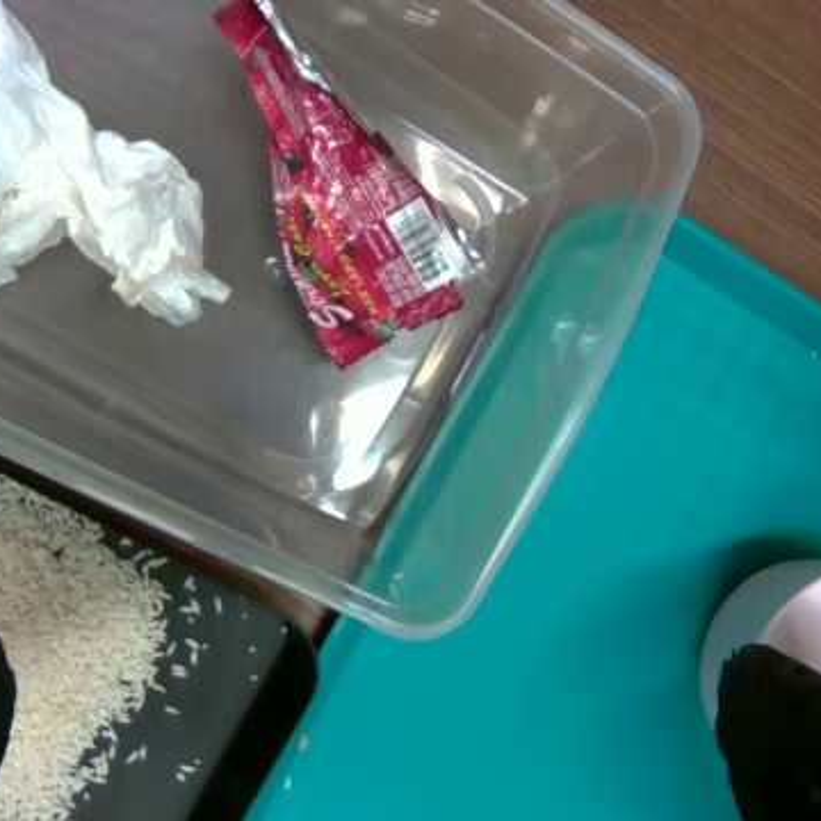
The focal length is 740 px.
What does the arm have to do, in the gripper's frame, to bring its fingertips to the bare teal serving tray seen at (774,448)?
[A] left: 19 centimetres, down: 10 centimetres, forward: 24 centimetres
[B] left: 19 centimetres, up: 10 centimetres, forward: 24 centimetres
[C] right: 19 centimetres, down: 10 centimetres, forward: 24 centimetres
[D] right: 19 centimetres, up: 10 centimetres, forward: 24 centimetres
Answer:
[C]
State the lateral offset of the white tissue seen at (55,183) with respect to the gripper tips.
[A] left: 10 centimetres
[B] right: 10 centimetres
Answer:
[A]
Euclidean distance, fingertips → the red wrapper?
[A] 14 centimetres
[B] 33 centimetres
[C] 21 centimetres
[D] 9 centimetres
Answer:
[C]
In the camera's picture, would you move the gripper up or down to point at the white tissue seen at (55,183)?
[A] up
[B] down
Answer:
[A]
